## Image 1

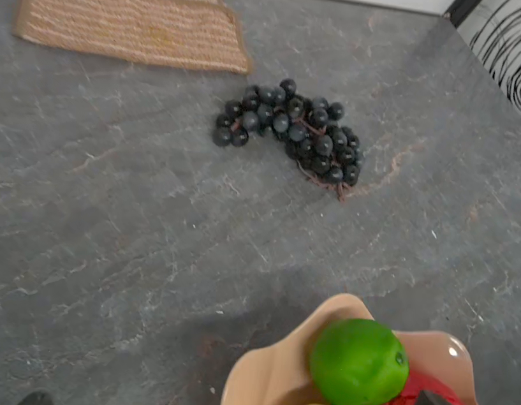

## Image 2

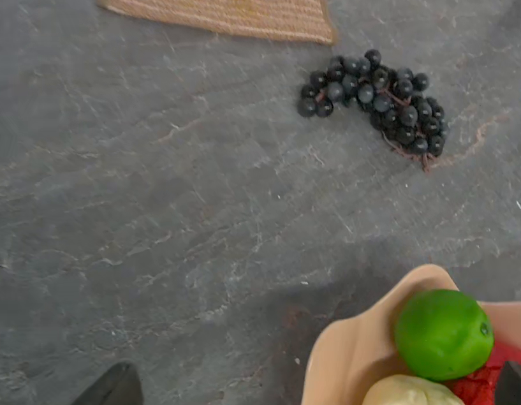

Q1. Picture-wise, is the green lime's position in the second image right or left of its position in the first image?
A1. right

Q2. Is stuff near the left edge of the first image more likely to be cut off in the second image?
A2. no

